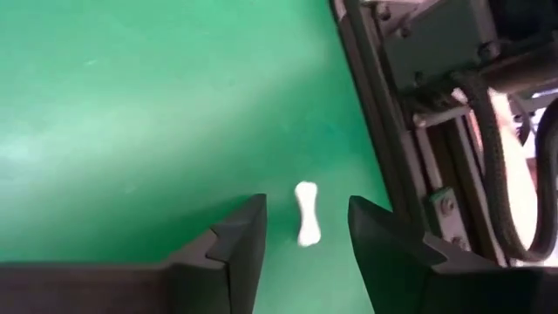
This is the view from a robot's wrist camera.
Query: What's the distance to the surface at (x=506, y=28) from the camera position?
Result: The surface at (x=506, y=28) lies at roughly 0.093m from the camera.
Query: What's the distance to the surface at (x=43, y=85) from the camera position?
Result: The surface at (x=43, y=85) lies at roughly 0.084m from the camera.
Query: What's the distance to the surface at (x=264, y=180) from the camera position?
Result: The surface at (x=264, y=180) lies at roughly 0.115m from the camera.
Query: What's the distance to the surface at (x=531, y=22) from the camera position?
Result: The surface at (x=531, y=22) lies at roughly 0.089m from the camera.
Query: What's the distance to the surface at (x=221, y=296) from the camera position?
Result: The surface at (x=221, y=296) lies at roughly 0.062m from the camera.
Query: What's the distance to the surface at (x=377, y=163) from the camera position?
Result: The surface at (x=377, y=163) lies at roughly 0.146m from the camera.
